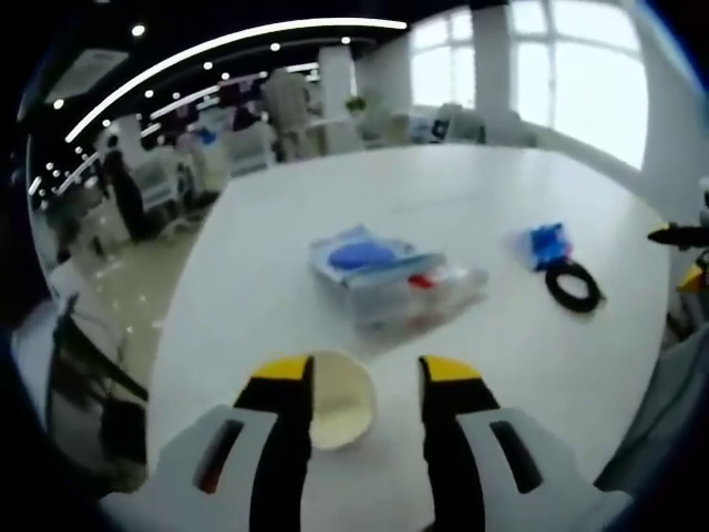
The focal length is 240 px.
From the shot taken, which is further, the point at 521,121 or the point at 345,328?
the point at 521,121

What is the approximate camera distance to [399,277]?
0.757ft

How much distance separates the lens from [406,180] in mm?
630

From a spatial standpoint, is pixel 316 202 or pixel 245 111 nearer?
pixel 316 202

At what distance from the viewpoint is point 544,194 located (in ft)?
1.826

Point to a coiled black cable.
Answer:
[573,286]

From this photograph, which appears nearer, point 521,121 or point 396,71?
point 521,121

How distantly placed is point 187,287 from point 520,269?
0.557 m

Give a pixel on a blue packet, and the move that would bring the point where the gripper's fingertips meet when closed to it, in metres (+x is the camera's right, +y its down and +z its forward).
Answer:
[544, 243], offset (0.319, -0.081, 0.199)

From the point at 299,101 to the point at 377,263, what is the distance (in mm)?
2451

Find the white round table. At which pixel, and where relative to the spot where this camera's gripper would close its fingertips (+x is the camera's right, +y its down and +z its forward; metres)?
(465, 188), offset (0.277, -0.243, 0.447)

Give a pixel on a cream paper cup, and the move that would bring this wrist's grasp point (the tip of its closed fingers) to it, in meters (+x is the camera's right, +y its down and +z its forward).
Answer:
[337,399], offset (-0.021, 0.073, 0.059)

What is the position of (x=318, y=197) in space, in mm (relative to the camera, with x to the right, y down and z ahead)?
(-112, -156, 563)

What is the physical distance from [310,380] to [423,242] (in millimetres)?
328

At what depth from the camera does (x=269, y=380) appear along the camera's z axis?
8.1cm

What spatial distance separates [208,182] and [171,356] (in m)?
4.088

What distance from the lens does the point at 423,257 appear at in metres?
0.217

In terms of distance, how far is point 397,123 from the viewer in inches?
101.66

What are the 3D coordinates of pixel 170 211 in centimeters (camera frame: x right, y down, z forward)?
(-228.6, -58.4, 203.9)

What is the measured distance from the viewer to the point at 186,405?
171 millimetres

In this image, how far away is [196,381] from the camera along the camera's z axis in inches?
7.76
